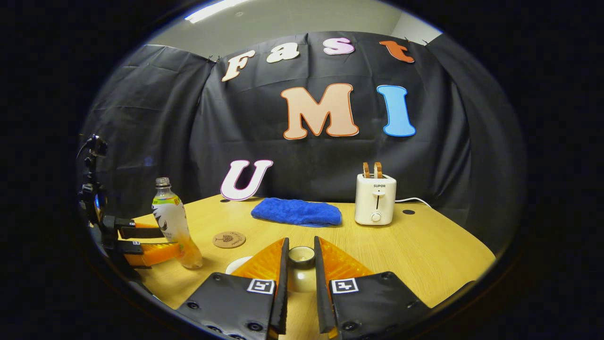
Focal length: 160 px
- From the camera, how far is pixel (417, 158)? In inches, please. No need to be exact.
- Pixel (417, 158) is at a depth of 22 inches.
- Say which is nearer to the lens: pixel (302, 79) or pixel (228, 254).
- Between pixel (302, 79) and pixel (228, 254), the one more in the foreground is pixel (228, 254).
- Identify the one closer to the camera: pixel (403, 182) or pixel (415, 254).
- Of pixel (403, 182) and pixel (415, 254), the one in front from the camera's view is pixel (415, 254).
- how far pixel (228, 254) from pixel (325, 63)
In inches, please. No need to be exact.
- Measured point to point, pixel (228, 254) and pixel (325, 63) are 43 inches apart.
- Range to pixel (404, 188)? In inches, please. No need to be exact.
- Pixel (404, 188) is at a depth of 24 inches.
- need distance pixel (415, 254) to pixel (417, 158)
In inches, please. No need to be exact.
- The straight-line distance between pixel (415, 254) and pixel (417, 158) is 21 inches.
